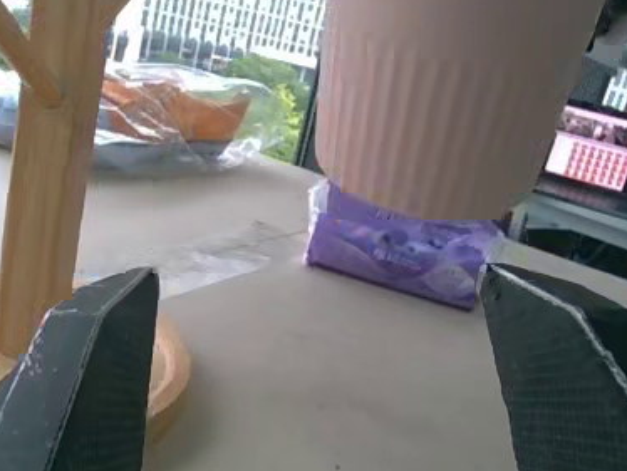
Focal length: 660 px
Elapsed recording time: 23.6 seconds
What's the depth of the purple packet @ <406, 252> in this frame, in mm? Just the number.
466
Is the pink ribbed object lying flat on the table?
No, it is up in the air above the table.
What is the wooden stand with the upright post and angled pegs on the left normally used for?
A stand like that is normally used for hanging things such as mugs or cups.
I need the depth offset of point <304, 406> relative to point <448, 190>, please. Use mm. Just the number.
77
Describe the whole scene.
A gripper with two dark pads reaches over a pale table, with a pink ribbed object hanging into view above it. A wooden stand is on the left, and a purple plastic packet and some items in clear plastic wrap lie further back. Behind the table are a window with greenery and a white building outside, and a screen on the right.
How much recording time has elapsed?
23.6 seconds
